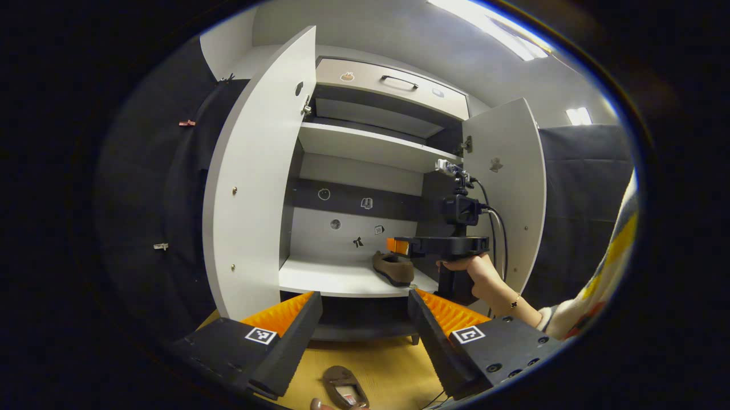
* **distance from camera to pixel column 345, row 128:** 0.410 metres
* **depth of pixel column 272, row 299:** 0.317 metres
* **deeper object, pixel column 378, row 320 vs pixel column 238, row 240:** pixel column 378, row 320
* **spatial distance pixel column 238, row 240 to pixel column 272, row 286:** 0.211 metres
